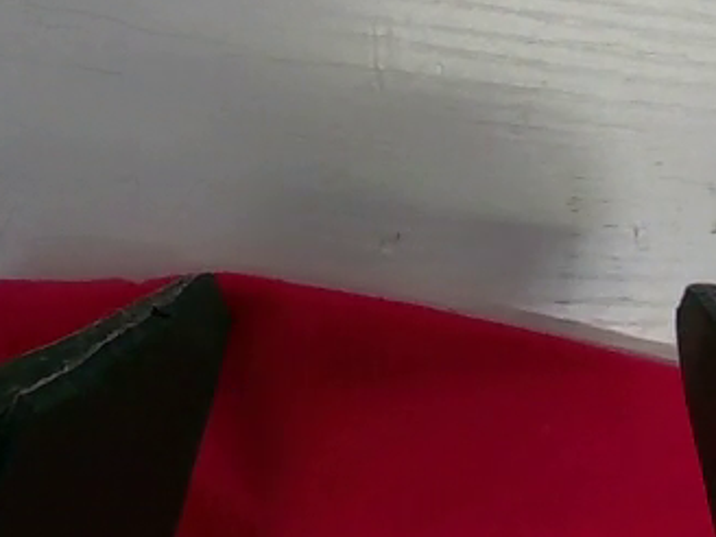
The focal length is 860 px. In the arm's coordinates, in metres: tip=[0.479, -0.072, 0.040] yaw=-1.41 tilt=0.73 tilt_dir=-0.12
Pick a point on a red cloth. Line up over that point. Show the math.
Red cloth: at (446, 522)
Spot straight below the gripper: (426, 272)
Offset right in the image ≈ 0.004 m
Offset up in the image ≈ -0.055 m
Image right, in the arm's axes = (cos(yaw), sin(yaw)) = (cos(-1.41), sin(-1.41)) = (0.160, -0.987)
Image up, in the arm's axes = (-sin(yaw), cos(yaw)) = (0.987, 0.160)
Move = offset right · image right + offset up · image up = 0.004 · (0.160, -0.987) + (-0.055) · (0.987, 0.160) = (-0.054, -0.013) m
Target = tip + move = (0.479, -0.072) + (-0.054, -0.013) = (0.425, -0.085) m
Distance to move = √((-0.054)² + (-0.013)²) = 0.056 m
Lined up before the move (within 0.02 m)? 0.056 ≥ 0.02, so no
